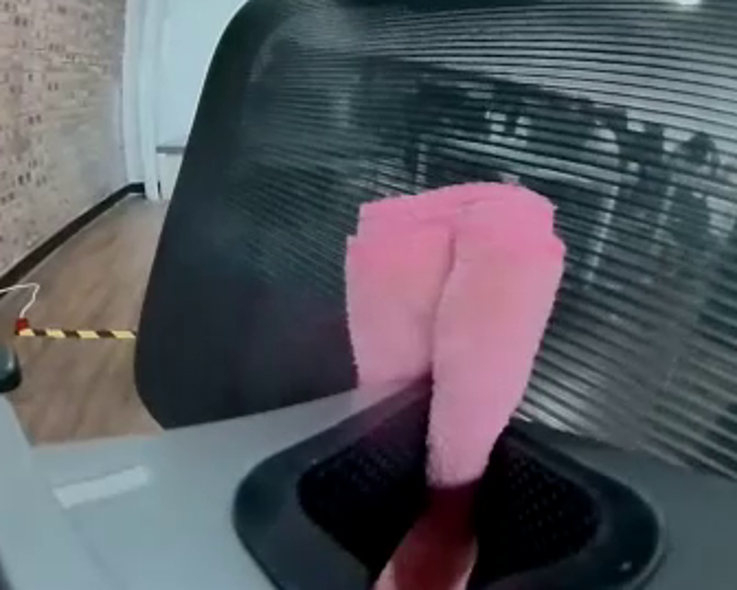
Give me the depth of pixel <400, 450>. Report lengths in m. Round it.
0.09m
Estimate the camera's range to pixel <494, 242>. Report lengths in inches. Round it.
3in
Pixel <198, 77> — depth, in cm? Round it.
235cm
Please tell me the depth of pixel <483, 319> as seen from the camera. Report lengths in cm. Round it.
8cm
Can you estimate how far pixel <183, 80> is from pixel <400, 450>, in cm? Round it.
326cm
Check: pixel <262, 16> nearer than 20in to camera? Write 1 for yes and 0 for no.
1
